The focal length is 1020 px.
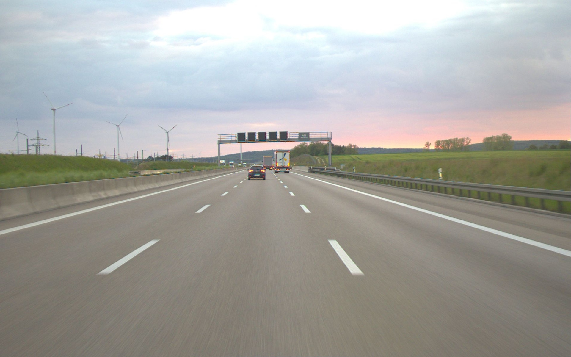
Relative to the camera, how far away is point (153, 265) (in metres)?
14.9

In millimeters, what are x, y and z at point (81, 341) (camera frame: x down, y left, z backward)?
(1398, 1711, -8609)

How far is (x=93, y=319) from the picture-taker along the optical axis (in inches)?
389

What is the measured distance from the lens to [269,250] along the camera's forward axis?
17.4m

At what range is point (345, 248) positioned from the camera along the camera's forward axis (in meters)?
17.8

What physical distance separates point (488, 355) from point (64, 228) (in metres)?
16.7

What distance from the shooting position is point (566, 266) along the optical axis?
49.6 ft

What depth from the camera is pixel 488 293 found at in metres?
12.0

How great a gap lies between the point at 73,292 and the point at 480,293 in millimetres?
4781

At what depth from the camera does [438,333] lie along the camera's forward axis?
914 centimetres

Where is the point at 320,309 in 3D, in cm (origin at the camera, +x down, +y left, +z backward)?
(138, -38, -1049)

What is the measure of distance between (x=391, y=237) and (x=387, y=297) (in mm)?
9119

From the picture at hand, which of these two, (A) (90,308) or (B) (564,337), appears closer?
(B) (564,337)

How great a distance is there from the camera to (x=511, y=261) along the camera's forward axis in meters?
15.8

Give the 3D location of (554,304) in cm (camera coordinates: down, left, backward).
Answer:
(139, -293, -1099)

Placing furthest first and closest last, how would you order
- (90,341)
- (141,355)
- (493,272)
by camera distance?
(493,272) → (90,341) → (141,355)

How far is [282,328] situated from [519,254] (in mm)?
8676

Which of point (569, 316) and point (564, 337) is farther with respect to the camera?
point (569, 316)

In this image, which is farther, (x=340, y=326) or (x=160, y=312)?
(x=160, y=312)

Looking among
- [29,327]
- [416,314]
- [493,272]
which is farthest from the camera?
[493,272]

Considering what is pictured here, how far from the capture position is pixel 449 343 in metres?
8.64

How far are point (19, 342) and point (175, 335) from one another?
1329 millimetres

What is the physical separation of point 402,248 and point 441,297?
251 inches
